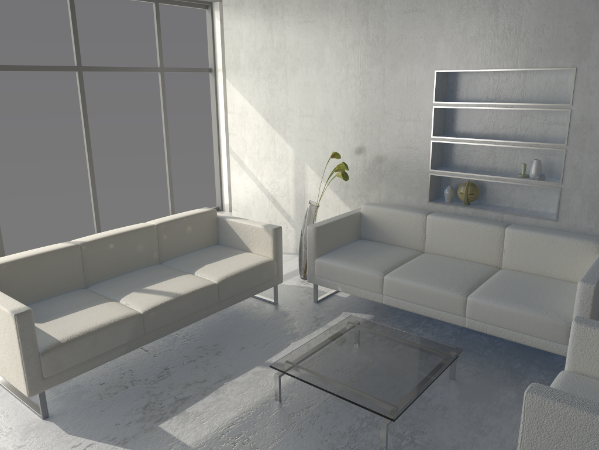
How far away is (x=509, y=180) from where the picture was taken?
361 centimetres

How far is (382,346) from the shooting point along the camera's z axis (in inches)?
113

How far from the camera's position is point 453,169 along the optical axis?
13.2 ft

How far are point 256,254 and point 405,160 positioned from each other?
1.38 metres

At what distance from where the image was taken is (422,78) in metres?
3.85

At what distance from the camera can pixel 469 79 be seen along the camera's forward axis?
3849mm

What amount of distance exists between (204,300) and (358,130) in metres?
1.95

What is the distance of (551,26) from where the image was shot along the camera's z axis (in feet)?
10.7

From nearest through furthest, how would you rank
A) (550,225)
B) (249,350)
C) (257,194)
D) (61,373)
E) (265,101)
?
(61,373) → (249,350) → (550,225) → (265,101) → (257,194)

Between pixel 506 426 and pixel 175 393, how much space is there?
1.69 meters

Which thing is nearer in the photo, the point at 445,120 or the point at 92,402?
the point at 92,402

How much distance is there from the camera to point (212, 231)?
4052 millimetres

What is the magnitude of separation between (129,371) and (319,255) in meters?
1.52

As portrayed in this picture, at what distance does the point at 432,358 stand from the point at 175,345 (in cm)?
159

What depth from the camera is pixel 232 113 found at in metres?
5.18

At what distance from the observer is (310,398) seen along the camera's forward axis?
8.97 feet

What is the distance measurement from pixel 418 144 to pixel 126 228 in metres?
2.23

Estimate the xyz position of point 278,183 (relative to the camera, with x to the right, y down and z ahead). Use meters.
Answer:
(-0.20, -0.40, 4.98)

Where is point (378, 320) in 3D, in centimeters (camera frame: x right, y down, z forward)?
(55, 66, 361)

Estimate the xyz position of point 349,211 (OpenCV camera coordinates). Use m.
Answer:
(0.44, -0.12, 4.53)

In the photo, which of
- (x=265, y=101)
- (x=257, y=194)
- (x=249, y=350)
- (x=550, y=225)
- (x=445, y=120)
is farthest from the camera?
(x=257, y=194)

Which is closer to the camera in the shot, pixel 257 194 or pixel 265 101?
pixel 265 101

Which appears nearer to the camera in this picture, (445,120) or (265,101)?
(445,120)
